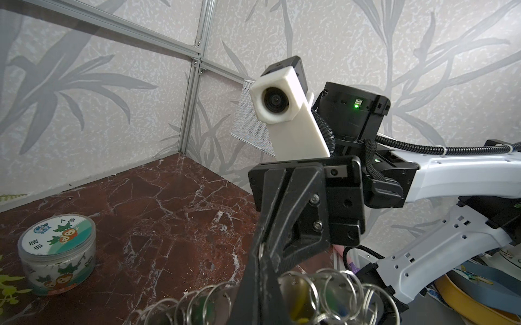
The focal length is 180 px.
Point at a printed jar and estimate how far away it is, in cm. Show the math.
Pixel: (57, 244)
Endpoints: (50, 218), (71, 288)
Size in pixels = √((71 − 50)² + (288 − 218)²) = 73 px
Real size ≈ 11.5 cm
Depth = focal length × real size / size in pixels = 180 × 11.5 / 73 = 28.4 cm
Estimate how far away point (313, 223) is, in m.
0.145
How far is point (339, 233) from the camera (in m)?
0.154
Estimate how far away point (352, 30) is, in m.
0.541
